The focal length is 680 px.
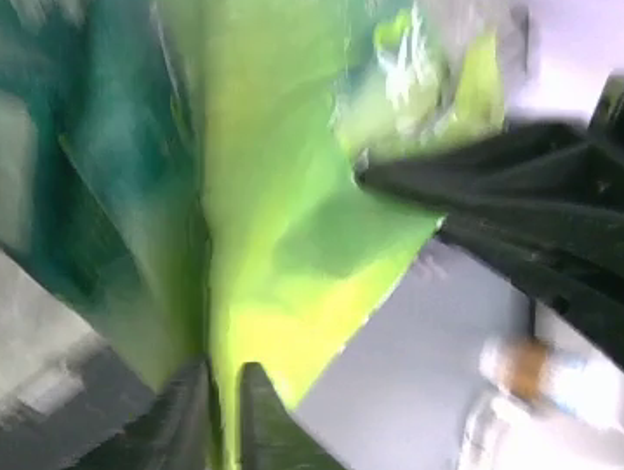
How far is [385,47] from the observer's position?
0.795 ft

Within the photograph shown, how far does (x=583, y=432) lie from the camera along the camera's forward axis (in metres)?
1.025

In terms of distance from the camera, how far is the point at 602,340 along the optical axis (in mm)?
221

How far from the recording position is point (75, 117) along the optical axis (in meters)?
0.172

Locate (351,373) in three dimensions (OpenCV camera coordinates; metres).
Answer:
(0.034, 0.119, 0.581)

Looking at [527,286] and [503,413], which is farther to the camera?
[503,413]

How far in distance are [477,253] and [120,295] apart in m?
0.121

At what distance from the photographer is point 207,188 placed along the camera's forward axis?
0.170 metres

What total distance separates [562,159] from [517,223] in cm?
3.0

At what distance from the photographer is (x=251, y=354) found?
0.538 feet

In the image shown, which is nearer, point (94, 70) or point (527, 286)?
point (94, 70)

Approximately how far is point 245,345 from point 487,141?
0.134 metres

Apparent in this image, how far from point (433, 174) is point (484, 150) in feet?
0.087

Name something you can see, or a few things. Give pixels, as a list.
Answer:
- bag [289, 166]

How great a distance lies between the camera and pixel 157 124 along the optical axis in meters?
0.174

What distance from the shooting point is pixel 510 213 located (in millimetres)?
224

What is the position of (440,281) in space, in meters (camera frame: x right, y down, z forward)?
(0.132, 0.049, 0.722)
